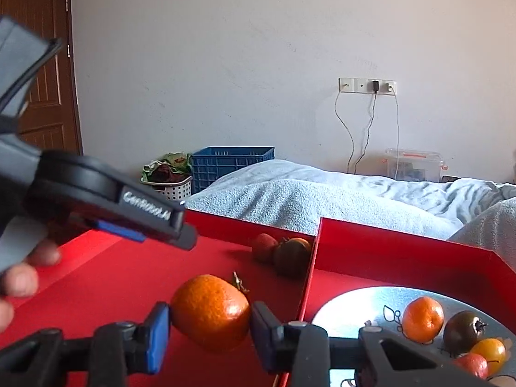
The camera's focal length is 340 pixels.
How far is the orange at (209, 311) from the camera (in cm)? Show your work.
Real span ≈ 3.2 cm
Opposite edges: (209, 273), (211, 351)
Span in the image = √((211 - 209)² + (351 - 273)²) = 78 px
Depth = focal length × real span / span in the image = 340 × 3.2 / 78 = 13.9 cm
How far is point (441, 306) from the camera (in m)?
0.244
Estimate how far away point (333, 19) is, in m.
1.658
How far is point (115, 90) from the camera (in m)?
2.295
